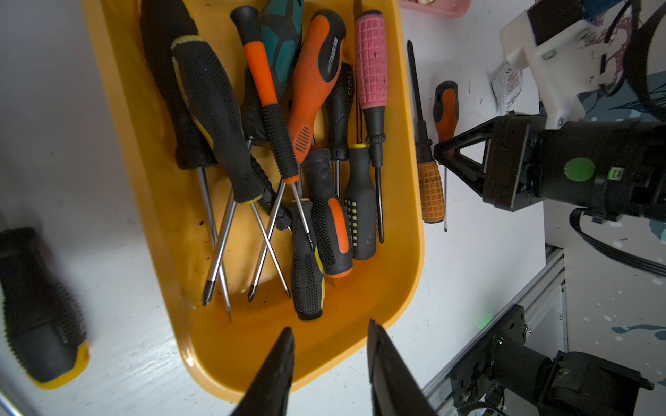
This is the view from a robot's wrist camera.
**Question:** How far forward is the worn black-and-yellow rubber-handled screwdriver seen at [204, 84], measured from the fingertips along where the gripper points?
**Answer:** The worn black-and-yellow rubber-handled screwdriver seen at [204, 84]: 6.4 centimetres.

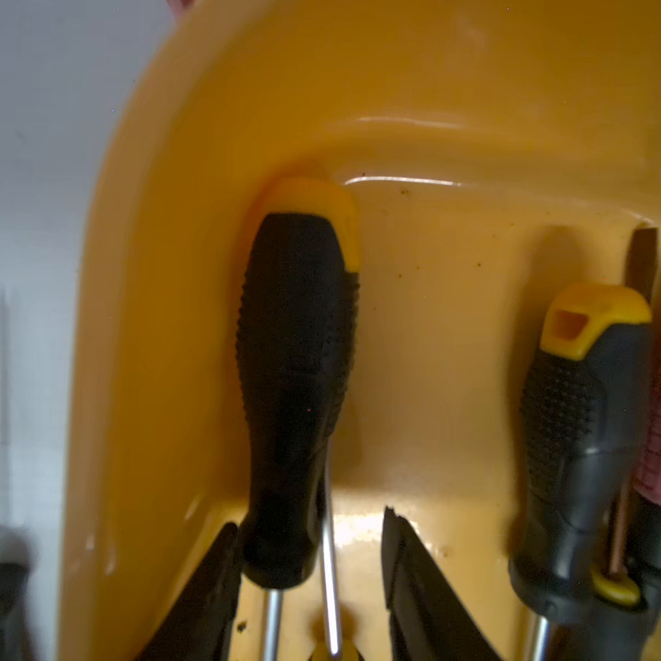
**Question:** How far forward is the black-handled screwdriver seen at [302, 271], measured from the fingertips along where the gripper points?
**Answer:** The black-handled screwdriver seen at [302, 271]: 1.6 centimetres.

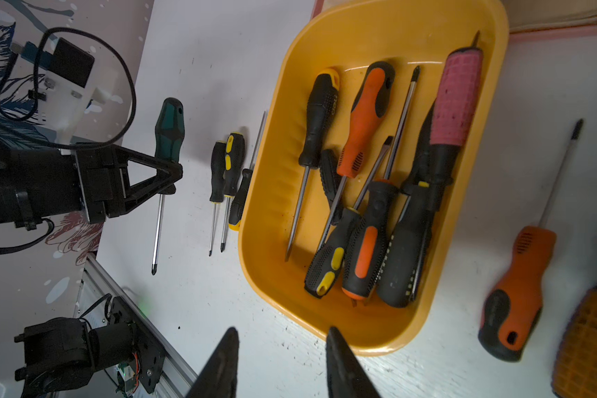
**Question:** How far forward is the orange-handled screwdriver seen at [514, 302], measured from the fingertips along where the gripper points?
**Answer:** The orange-handled screwdriver seen at [514, 302]: 4.5 centimetres.

